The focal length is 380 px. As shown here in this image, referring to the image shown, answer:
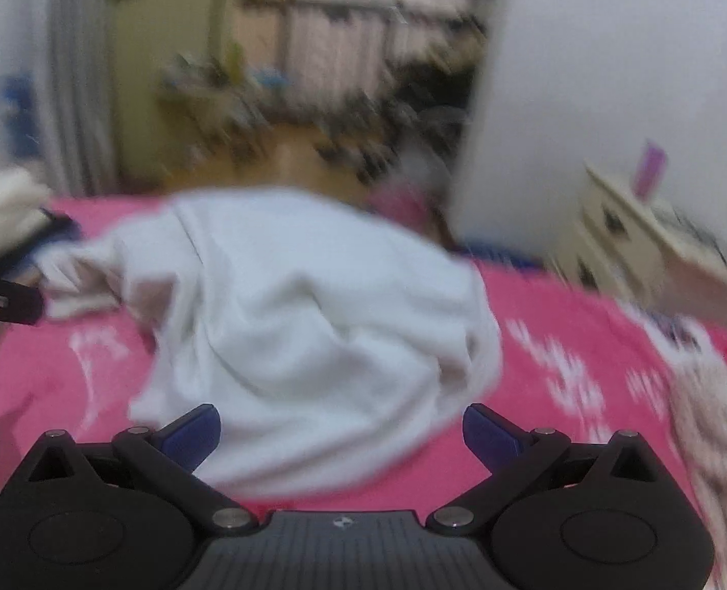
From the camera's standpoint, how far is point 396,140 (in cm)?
166.8

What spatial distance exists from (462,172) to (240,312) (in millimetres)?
1311

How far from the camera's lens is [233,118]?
7.741 feet

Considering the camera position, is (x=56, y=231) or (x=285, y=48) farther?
(x=285, y=48)

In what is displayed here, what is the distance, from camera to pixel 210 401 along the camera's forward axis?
19.3 cm

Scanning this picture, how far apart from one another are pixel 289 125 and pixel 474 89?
1.79 m

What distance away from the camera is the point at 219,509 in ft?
0.18

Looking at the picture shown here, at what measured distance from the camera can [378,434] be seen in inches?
8.16

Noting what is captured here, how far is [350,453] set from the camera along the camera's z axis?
20.4 centimetres

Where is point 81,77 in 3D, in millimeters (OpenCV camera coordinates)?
(-1087, -889, 1008)

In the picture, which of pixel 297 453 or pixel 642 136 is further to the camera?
pixel 642 136

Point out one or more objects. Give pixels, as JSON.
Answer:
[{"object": "patterned cloth", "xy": [713, 416]}]

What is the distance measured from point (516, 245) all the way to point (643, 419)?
3.917 ft

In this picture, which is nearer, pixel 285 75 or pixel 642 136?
pixel 642 136

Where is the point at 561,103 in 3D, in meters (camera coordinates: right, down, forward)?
(0.675, -0.655, 1.046)

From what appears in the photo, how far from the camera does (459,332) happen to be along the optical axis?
0.24m

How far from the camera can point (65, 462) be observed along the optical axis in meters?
0.06

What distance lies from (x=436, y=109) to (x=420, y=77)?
16.4cm
